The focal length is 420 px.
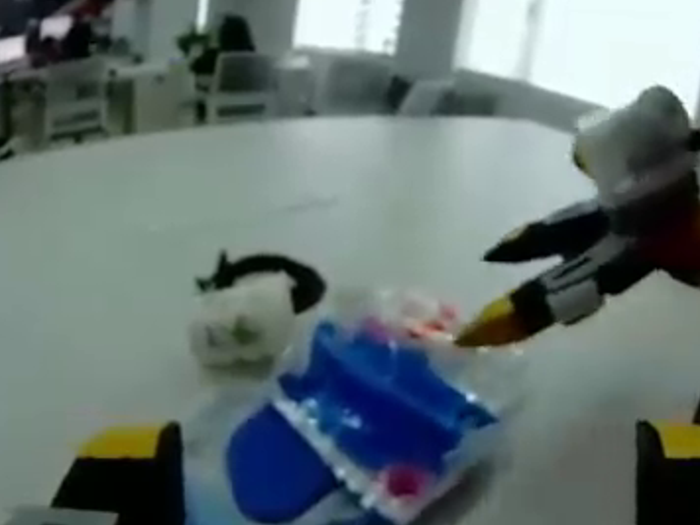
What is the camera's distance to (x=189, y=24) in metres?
4.690

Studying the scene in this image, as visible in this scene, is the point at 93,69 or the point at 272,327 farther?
the point at 93,69

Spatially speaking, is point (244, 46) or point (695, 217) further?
point (244, 46)

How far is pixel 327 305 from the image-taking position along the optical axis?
0.416 m

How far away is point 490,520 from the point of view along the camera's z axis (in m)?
0.217

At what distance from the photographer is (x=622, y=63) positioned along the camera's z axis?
182.9cm

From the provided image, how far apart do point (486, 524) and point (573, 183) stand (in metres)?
0.954

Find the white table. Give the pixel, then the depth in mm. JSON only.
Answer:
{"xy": [56, 242], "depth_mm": 460}

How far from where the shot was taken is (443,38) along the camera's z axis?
9.085ft

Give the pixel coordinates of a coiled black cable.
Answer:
[307, 282]

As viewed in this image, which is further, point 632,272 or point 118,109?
point 118,109

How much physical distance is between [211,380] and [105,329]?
12.8 centimetres

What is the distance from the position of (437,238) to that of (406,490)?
401mm

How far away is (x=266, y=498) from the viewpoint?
8.56 inches

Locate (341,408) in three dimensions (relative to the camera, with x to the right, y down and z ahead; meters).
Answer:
(-0.007, 0.094, 0.261)

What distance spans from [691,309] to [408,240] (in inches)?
16.91

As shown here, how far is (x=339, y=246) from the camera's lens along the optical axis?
0.526 m

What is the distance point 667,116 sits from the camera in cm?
16.2

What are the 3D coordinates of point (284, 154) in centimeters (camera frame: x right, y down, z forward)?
(-14.5, -23.0, 87.0)
